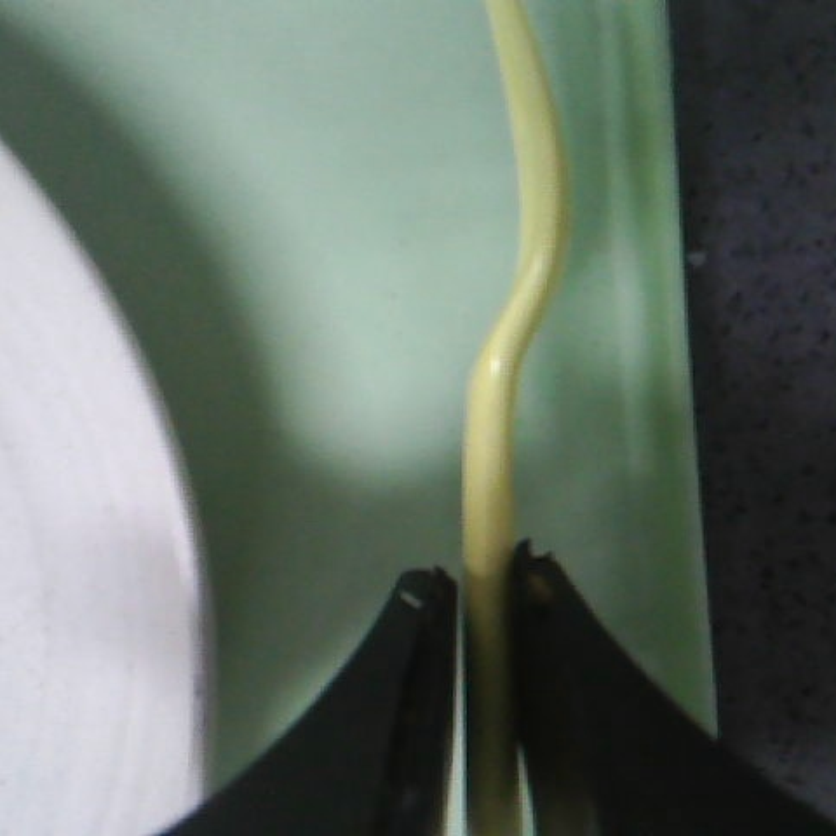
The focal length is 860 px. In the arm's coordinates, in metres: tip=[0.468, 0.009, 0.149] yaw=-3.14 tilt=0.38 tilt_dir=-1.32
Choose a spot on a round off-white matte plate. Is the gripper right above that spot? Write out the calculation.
Round off-white matte plate: pixel (60, 643)
Spot straight below the gripper: (488, 633)
Gap right in the picture ~ -0.074 m
Gap up in the picture ~ -0.007 m
Picture right, in the arm's axes = (cos(yaw), sin(yaw)) = (cos(-3.14), sin(-3.14)) = (-1.000, -0.002)
Picture up, in the arm's axes = (-sin(yaw), cos(yaw)) = (0.002, -1.000)
Move = gap right * picture right + gap up * picture up = -0.074 * (-1.000, -0.002) + (-0.007) * (0.002, -1.000) = (0.074, 0.007) m
Target = tip + move = (0.468, 0.009) + (0.074, 0.007) = (0.542, 0.016) m
Length of the move = sqrt(0.074**2 + 0.007**2) = 0.074 m
Lined up (within 0.02 m)? 0.074 >= 0.02, so no
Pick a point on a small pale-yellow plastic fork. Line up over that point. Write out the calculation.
Small pale-yellow plastic fork: pixel (539, 155)
Spot straight below the gripper: (488, 633)
Gap right in the picture ~ 0.008 m
Gap up in the picture ~ 0.070 m
Picture right, in the arm's axes = (cos(yaw), sin(yaw)) = (cos(-3.14), sin(-3.14)) = (-1.000, -0.002)
Picture up, in the arm's axes = (-sin(yaw), cos(yaw)) = (0.002, -1.000)
Move = gap right * picture right + gap up * picture up = 0.008 * (-1.000, -0.002) + 0.070 * (0.002, -1.000) = (-0.008, -0.070) m
Target = tip + move = (0.468, 0.009) + (-0.008, -0.070) = (0.460, -0.061) m
Length of the move = sqrt((-0.008)**2 + (-0.070)**2) = 0.070 m
Lined up before the move (within 0.02 m)? 0.070 >= 0.02, so no
